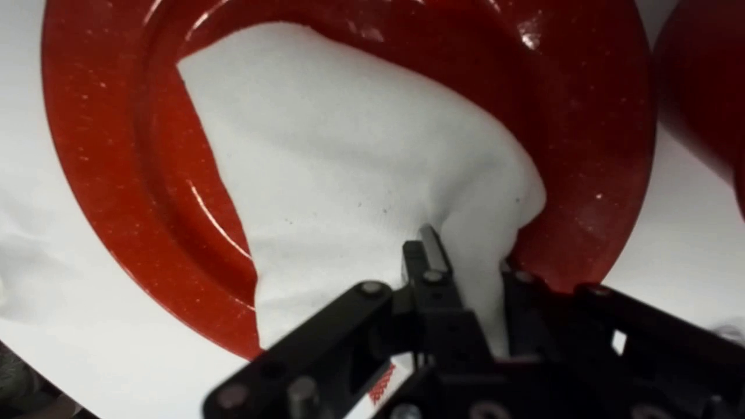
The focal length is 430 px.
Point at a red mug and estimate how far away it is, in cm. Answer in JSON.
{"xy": [699, 48], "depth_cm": 13.4}
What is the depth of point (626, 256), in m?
0.220
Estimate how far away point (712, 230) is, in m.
0.205
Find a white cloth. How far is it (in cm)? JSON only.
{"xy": [361, 155], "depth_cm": 17.3}
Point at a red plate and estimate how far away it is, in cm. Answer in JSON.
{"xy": [542, 59], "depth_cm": 15.9}
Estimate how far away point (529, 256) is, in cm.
19.8
